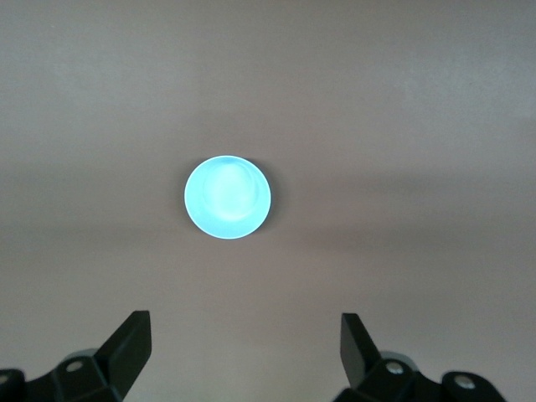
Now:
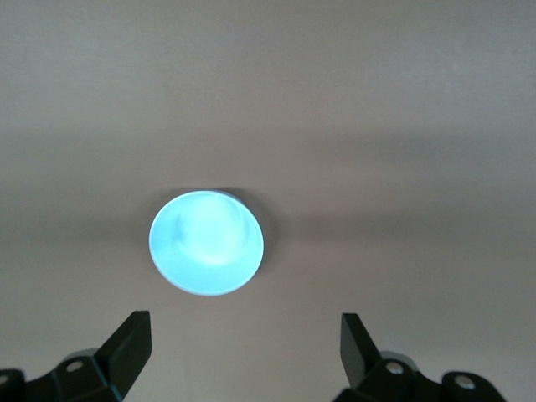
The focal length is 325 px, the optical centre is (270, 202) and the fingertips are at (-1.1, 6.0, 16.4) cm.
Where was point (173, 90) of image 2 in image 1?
[206, 80]
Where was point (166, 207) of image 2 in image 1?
[198, 168]
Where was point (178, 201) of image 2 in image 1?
[206, 165]
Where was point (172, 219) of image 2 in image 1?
[200, 181]
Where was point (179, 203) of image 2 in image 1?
[206, 168]
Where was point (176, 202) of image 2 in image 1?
[204, 165]
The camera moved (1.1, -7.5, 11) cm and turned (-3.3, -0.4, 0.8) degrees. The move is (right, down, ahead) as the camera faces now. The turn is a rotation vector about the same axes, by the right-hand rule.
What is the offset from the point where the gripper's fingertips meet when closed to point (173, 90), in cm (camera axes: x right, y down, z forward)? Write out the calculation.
In image 1: (206, 80)
Lens distortion: small
Corrected for the turn = (206, 80) rotated by (3.3, 0.4, -0.8) degrees = (205, 59)
Parallax in x = 205 - 173 = 32 px
Pixels from centre = 205 - 270 = -65 px
Depth = (focal length × move right - pixels from centre × move ahead) / parallax = (325 × 1.1 - (-65) × 11) / 32 = (357.5 - (-715)) / 32 = 1072.5 / 32 = 33.5 cm
Right of the camera = (x - centre x) × depth / focal length = (173 - 270) × 33.5 / 325 = -10.0 cm
Down from the camera = (y - centre y) × depth / focal length = (90 - 202) × 33.5 / 325 = -11.5 cm
From the fingertips = (right, down, depth) - fingertips = (-10.0, -11.5, 33.5) - (-1.1, 6.0, 16.4) = (-8.9, -17.5, 17.1) cm
If I closed now, would that point be between the fingertips? no
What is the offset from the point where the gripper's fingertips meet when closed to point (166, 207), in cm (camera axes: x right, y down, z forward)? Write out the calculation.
In image 1: (198, 168)
Lens distortion: small
Corrected for the turn = (198, 168) rotated by (3.3, 0.4, -0.8) degrees = (199, 150)
Parallax in y = 150 - 207 = -57 px
Pixels from centre = 150 - 202 = -52 px
Depth = (focal length × move down - pixels from centre × move ahead) / parallax = (325 × (-7.5) - (-52) × 11) / (-57) = (-2437.5 - (-572)) / (-57) = -1865.5 / (-57) = 32.7 cm
Right of the camera = (x - centre x) × depth / focal length = (166 - 270) × 32.7 / 325 = -10.5 cm
Down from the camera = (y - centre y) × depth / focal length = (207 - 202) × 32.7 / 325 = 0.5 cm
From the fingertips = (right, down, depth) - fingertips = (-10.5, 0.5, 32.7) - (-1.1, 6.0, 16.4) = (-9.4, -5.5, 16.3) cm
If I closed now, would that point be between the fingertips? no
